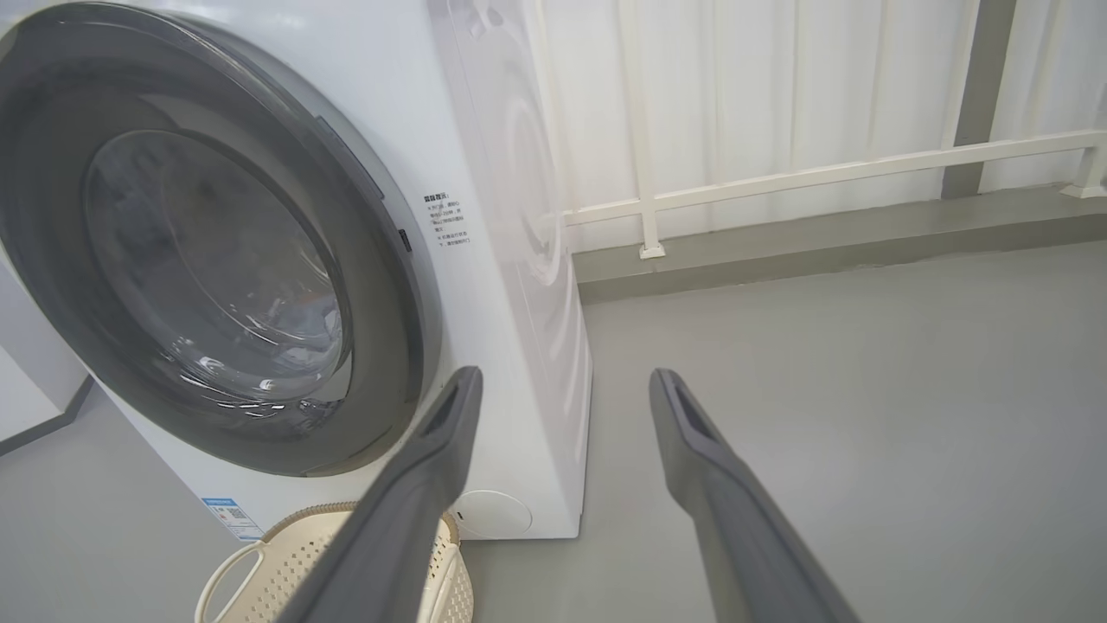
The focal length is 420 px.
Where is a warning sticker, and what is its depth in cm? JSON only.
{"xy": [444, 213], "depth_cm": 37.9}
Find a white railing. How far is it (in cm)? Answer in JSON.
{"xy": [728, 189], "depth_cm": 124.8}
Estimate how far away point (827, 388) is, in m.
0.795
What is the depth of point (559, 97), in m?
1.228
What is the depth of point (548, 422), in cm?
51.7
